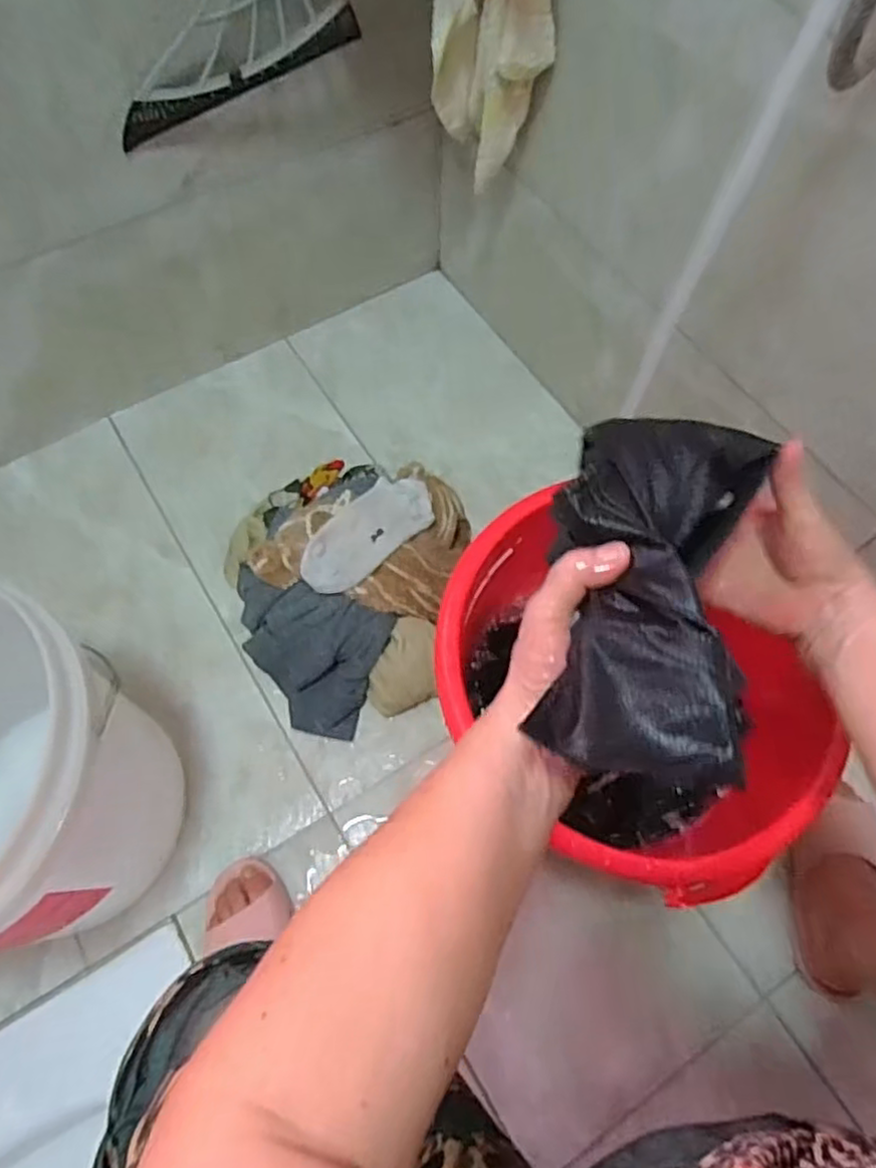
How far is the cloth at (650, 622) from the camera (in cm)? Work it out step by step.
Edge pixels: (667, 419), (629, 775)
Physical size ≈ 18.7 cm
Apparent size = sqrt((667 - 629)^2 + (775 - 419)^2) = 358 px
Focal length ≈ 700 px
Distance = focal length * physical size / apparent size = 700 * 18.7 / 358 = 36.6 cm
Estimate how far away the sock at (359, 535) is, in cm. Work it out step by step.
Edge pixels: (305, 583), (425, 483)
Physical size ≈ 19.4 cm
Apparent size = sqrt((425 - 305)^2 + (583 - 483)^2) = 156 px
Distance = focal length * physical size / apparent size = 700 * 19.4 / 156 = 87.1 cm
